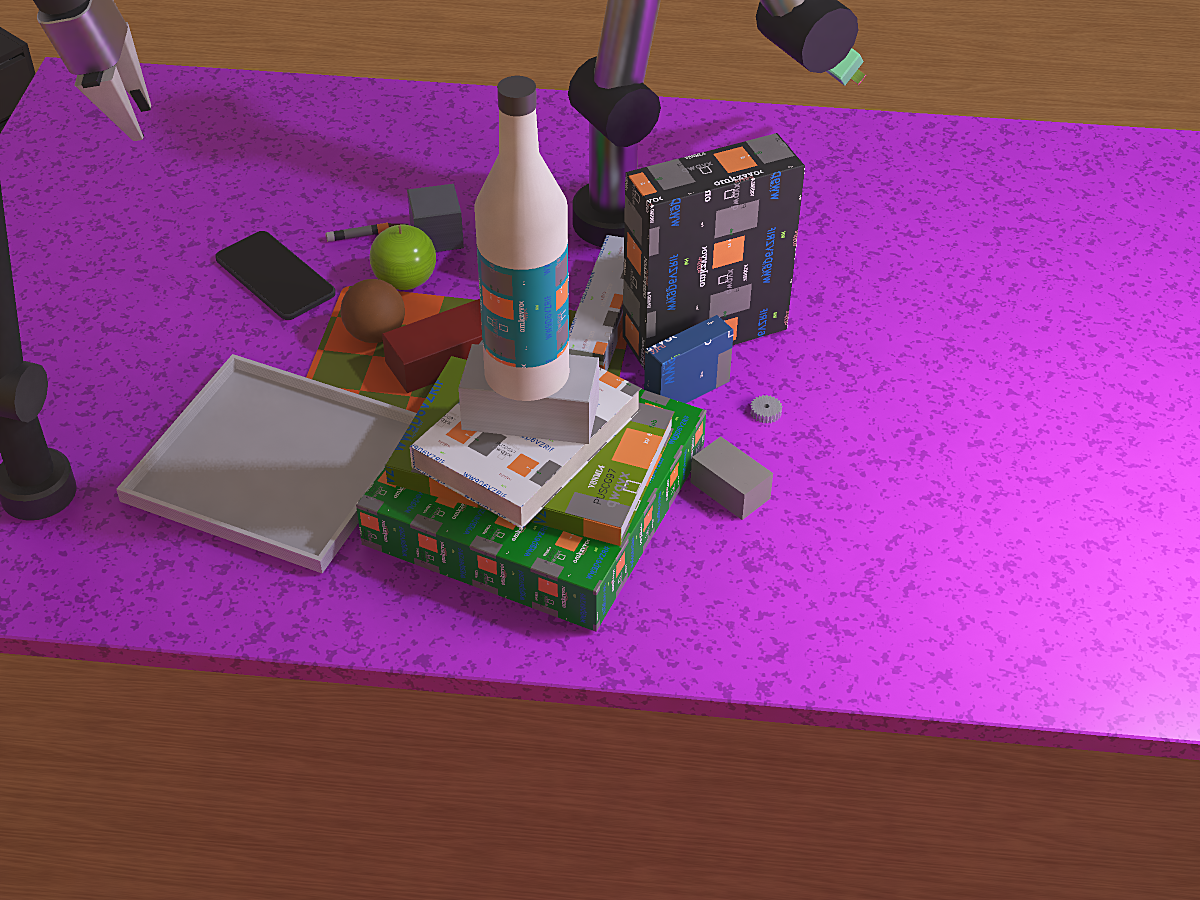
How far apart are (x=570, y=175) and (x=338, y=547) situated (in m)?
0.618

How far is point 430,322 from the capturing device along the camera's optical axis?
1.766 m

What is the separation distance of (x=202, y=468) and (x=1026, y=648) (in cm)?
79.7

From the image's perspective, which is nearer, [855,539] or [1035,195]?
[855,539]

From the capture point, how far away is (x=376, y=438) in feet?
5.586

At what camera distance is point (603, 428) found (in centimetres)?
157.3

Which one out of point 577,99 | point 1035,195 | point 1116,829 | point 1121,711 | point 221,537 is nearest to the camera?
point 1121,711

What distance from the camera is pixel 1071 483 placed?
1673 millimetres

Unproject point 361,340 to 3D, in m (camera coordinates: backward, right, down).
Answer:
(-1.784, -0.248, -0.114)

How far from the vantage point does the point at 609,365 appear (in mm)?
1782

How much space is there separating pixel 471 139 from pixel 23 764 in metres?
1.069

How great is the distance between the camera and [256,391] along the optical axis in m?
1.748

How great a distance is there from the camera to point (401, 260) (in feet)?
5.958

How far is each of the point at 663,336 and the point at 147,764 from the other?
1.068 metres

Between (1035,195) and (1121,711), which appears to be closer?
(1121,711)

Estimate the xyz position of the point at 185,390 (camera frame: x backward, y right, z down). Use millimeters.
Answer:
(-1758, -425, -61)

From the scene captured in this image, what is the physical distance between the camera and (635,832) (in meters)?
2.287
